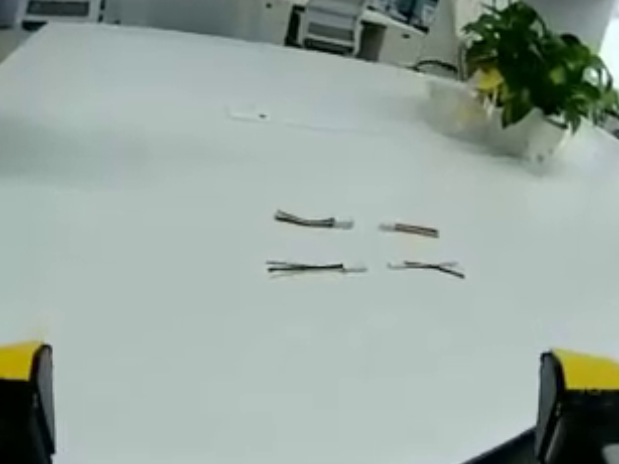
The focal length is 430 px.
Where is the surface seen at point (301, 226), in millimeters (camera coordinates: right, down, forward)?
(-9, -5, 467)

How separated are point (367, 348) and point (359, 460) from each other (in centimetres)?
10.7

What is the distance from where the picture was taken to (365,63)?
1.30 m

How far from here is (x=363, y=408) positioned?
11.62 inches

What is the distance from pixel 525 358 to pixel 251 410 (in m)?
0.27

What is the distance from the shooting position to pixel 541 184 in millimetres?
769

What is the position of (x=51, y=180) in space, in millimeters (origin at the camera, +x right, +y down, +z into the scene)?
(-284, -46, 405)

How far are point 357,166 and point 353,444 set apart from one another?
17.17 inches

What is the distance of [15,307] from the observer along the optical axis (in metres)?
0.27

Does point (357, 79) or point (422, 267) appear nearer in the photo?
point (422, 267)

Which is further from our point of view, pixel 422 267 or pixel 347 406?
pixel 422 267

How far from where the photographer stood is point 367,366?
32.9cm

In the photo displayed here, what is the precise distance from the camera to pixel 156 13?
1.07 meters

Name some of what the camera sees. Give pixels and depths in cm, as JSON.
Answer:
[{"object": "white desk", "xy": [132, 202], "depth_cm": 42.0}]

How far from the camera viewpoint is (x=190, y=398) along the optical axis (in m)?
0.27

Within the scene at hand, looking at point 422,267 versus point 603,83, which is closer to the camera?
point 422,267

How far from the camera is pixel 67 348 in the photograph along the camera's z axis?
264mm

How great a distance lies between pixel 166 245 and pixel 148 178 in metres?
0.12
